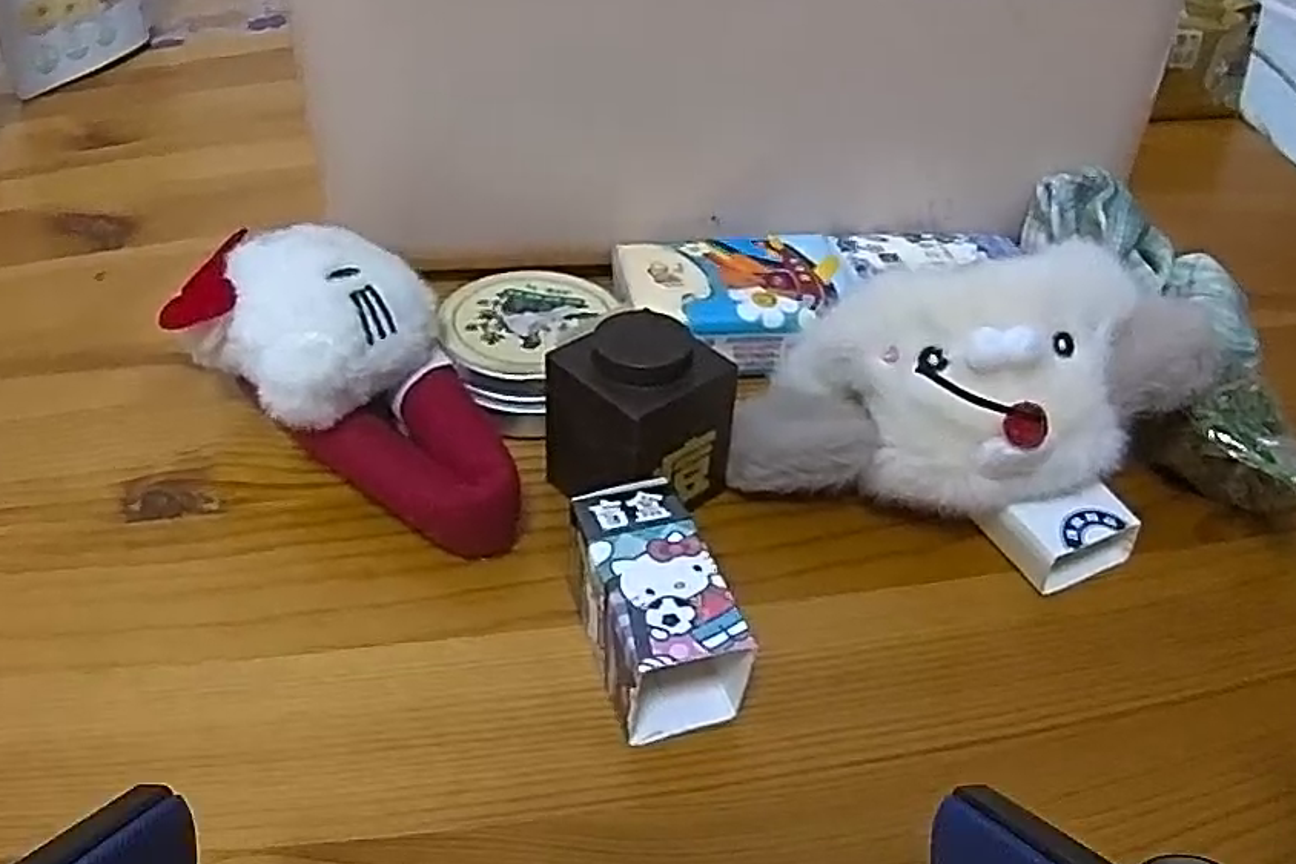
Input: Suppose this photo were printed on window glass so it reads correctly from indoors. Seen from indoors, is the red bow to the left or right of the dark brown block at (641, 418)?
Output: left
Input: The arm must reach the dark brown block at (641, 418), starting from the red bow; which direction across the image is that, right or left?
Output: right
